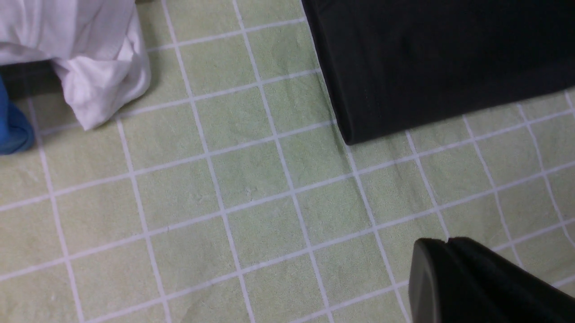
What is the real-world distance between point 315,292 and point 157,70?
18.3 centimetres

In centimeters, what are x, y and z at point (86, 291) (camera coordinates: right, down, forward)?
(-12.2, 7.5, 24.5)

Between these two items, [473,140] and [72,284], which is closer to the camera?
[72,284]

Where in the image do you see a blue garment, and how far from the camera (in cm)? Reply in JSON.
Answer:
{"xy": [13, 129], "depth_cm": 23.3}

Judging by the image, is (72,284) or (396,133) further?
(396,133)

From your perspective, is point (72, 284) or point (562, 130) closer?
point (72, 284)

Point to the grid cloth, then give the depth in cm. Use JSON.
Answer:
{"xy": [225, 180], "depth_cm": 27.1}

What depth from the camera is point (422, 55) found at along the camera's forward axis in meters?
0.30

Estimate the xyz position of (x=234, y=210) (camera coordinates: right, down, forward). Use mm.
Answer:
(-36, 29, 268)

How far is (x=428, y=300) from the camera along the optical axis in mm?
100

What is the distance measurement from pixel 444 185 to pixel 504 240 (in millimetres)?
59

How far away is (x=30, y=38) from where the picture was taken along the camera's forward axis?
21.7cm

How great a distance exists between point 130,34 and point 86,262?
0.482 ft

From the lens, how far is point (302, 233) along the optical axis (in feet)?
0.90

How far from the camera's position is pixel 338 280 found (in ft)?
0.89

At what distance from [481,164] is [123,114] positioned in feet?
0.84

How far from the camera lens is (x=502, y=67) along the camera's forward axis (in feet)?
1.03

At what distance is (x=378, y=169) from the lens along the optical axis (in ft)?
0.95

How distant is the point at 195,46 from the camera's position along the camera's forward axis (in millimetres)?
285
